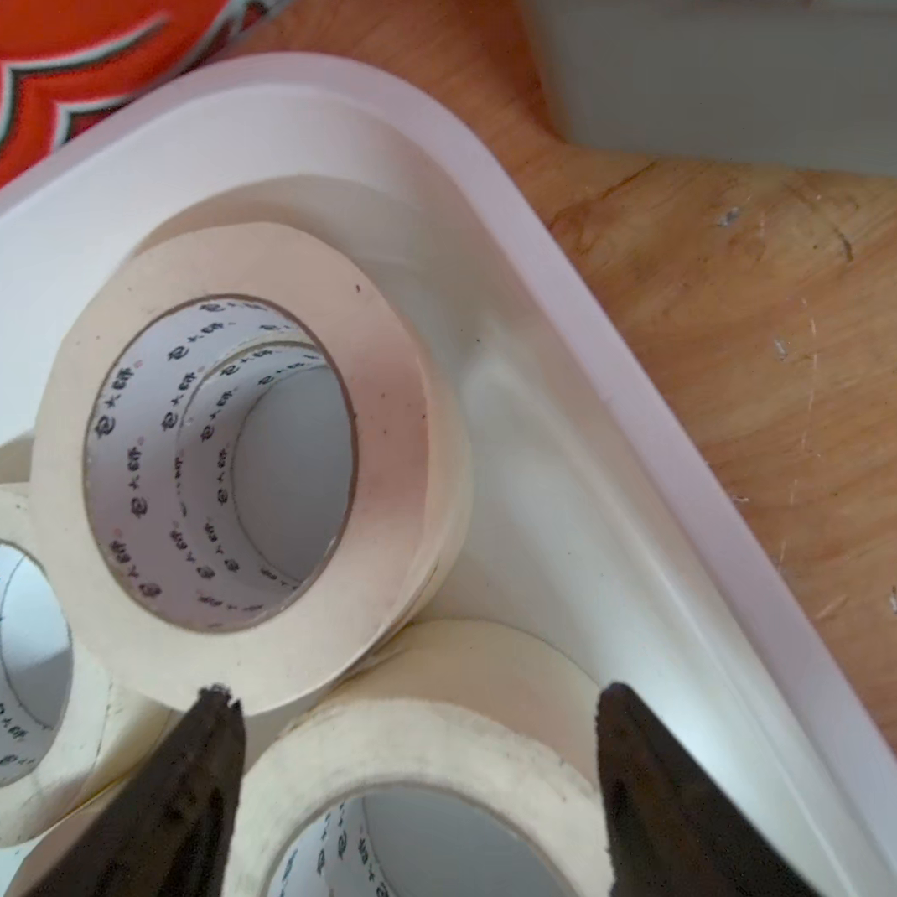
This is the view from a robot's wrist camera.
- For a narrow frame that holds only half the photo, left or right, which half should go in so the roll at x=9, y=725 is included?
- Left
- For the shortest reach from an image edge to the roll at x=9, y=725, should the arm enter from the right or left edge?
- Left
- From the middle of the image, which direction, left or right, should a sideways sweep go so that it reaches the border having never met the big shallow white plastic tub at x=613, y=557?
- Left
